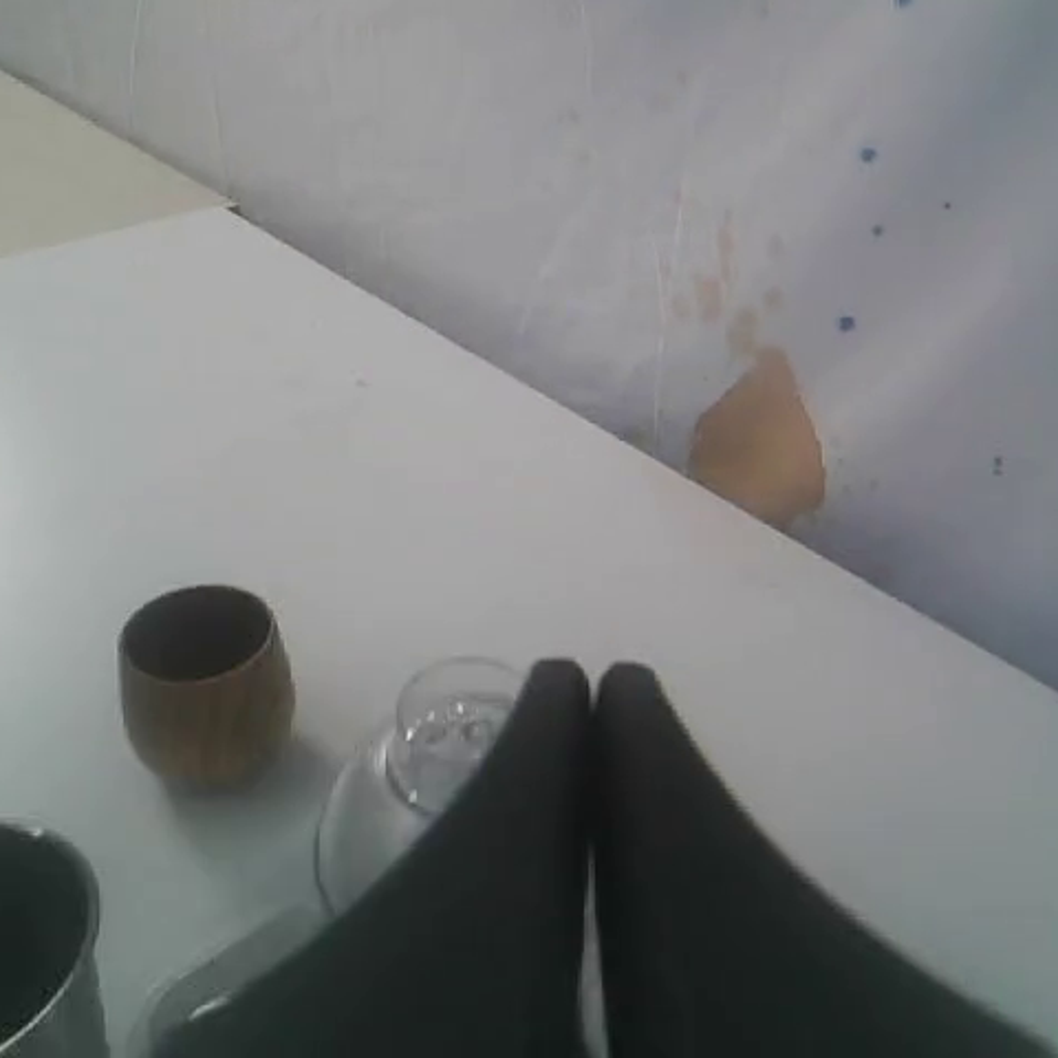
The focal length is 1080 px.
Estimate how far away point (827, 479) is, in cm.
70.7
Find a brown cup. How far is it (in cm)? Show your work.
Position in the image: (203, 666)
Edges: (207, 587), (207, 785)
Apparent size = 785 − 587 = 198 px
True size ≈ 8.8 cm
Depth = focal length × true size / apparent size = 1080 × 8.8 / 198 = 48.0 cm
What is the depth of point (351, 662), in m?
0.578
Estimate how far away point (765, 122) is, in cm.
62.1
